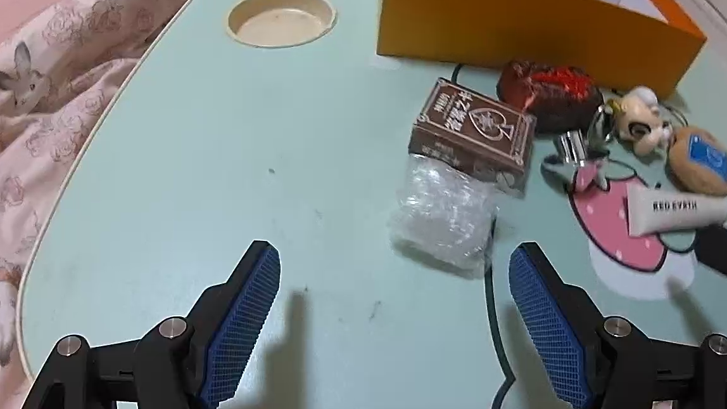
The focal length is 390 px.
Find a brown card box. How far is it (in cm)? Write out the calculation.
Pixel: (474, 129)
Edges: (419, 113), (530, 156)
Span in the image = √((530 − 419)² + (156 − 113)²) = 119 px
Actual span ≈ 5.5 cm
Distance = focal length × actual span / span in the image = 390 × 5.5 / 119 = 18.0 cm
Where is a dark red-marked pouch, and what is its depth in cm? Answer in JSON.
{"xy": [553, 90], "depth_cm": 19.6}
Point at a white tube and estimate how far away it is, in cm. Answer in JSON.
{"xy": [680, 214], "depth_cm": 16.7}
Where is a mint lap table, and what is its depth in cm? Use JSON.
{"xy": [243, 179], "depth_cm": 16.7}
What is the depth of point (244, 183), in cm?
16.6
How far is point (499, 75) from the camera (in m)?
0.241
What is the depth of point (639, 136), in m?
0.201
